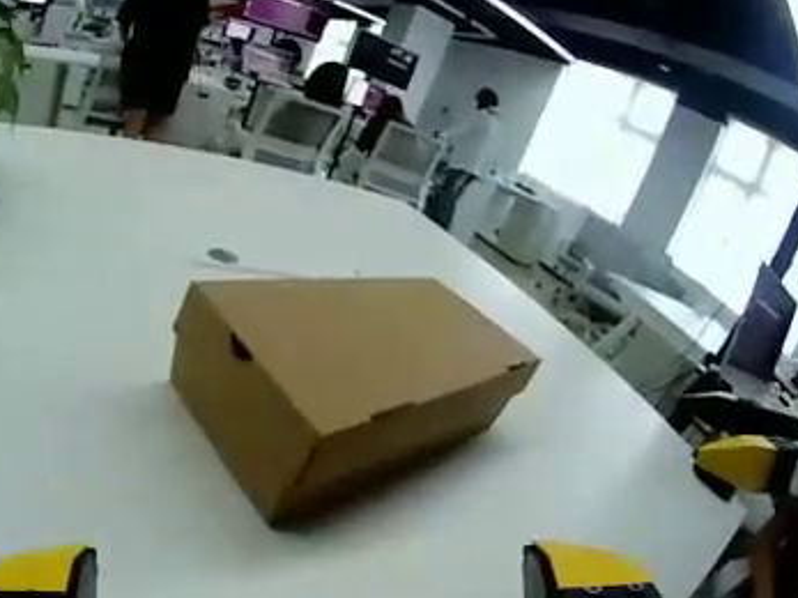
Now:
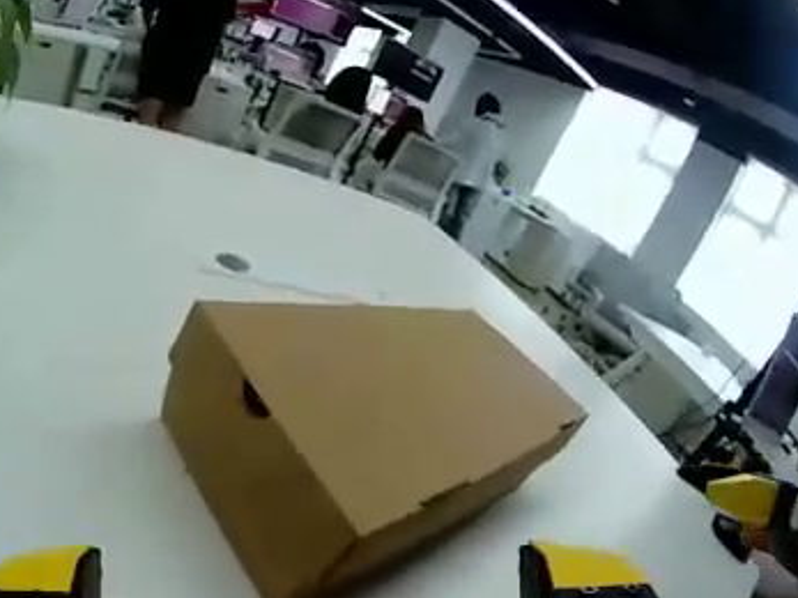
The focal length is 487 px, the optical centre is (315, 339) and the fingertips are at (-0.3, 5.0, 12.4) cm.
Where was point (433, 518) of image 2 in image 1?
[397, 438]
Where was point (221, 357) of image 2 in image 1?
[216, 323]
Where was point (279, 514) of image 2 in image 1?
[266, 435]
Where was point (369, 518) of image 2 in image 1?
[330, 424]
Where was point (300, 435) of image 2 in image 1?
[279, 373]
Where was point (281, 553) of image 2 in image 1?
[270, 467]
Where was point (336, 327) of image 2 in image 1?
[314, 297]
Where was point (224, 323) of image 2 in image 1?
[217, 297]
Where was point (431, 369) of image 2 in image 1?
[393, 323]
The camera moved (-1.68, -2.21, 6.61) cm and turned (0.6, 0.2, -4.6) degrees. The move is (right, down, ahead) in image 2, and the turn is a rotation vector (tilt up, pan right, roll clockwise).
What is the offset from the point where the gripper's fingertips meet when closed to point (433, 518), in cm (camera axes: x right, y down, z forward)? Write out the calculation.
Match in image 1: (397, 438)
Lens distortion: too large to triangulate
Depth ~ 23.5 cm
Right of the camera ~ 6.1 cm
Down from the camera ~ 9.3 cm
Offset = (right, down, depth) - fingertips = (6.1, 9.3, 23.5) - (-0.3, 5.0, 12.4) = (6.4, 4.3, 11.1) cm
Would the fingertips close on that exact spot? no
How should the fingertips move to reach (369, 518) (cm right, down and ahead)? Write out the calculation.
Match in image 1: (330, 424)
Lens distortion: too large to triangulate
Depth ~ 18.2 cm
Right of the camera ~ 2.1 cm
Down from the camera ~ 7.1 cm
Offset = (right, down, depth) - fingertips = (2.1, 7.1, 18.2) - (-0.3, 5.0, 12.4) = (2.4, 2.1, 5.8) cm
Would the fingertips close on that exact spot? no
